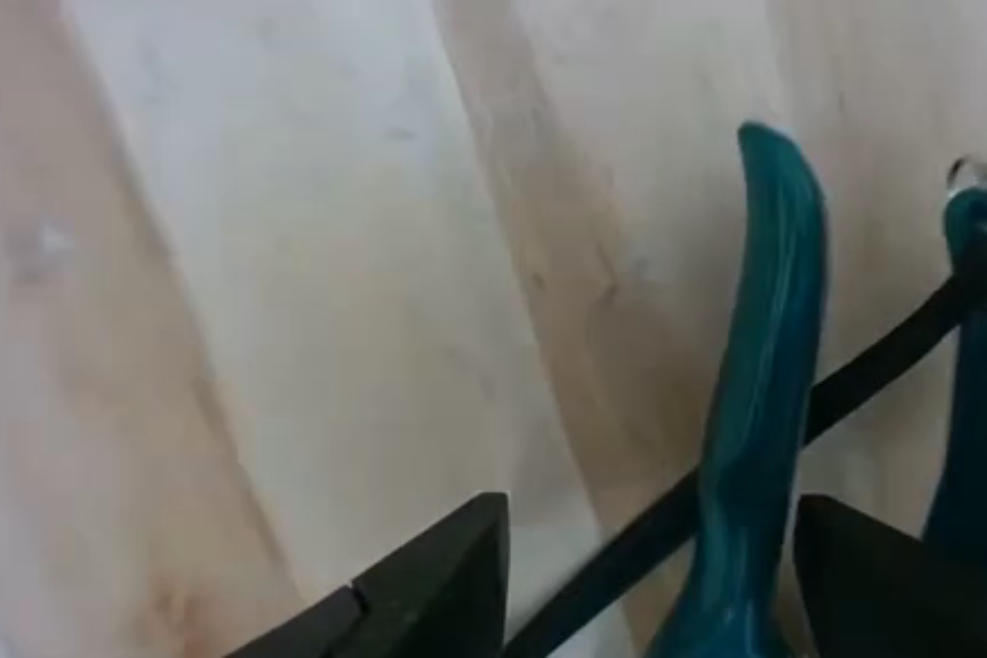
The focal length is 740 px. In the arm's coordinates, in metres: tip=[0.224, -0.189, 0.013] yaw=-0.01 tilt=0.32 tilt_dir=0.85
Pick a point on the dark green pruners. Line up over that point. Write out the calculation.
Dark green pruners: at (758, 436)
Where the gripper would land: (643, 512)
Error right in the image ≈ 0.010 m
Error up in the image ≈ 0.015 m
Image right, in the arm's axes = (cos(yaw), sin(yaw)) = (cos(-0.01), sin(-0.01)) = (1.000, -0.010)
Image up, in the arm's axes = (-sin(yaw), cos(yaw)) = (0.010, 1.000)
Move = error right × image right + error up × image up = 0.010 × (1.000, -0.010) + 0.015 × (0.010, 1.000) = (0.010, 0.015) m
New position = tip + move = (0.224, -0.189) + (0.010, 0.015) = (0.234, -0.174) m
Length of the move = √(0.010² + 0.015²) = 0.018 m
Lined up already (within 0.02 m)? 0.018 < 0.02, so yes
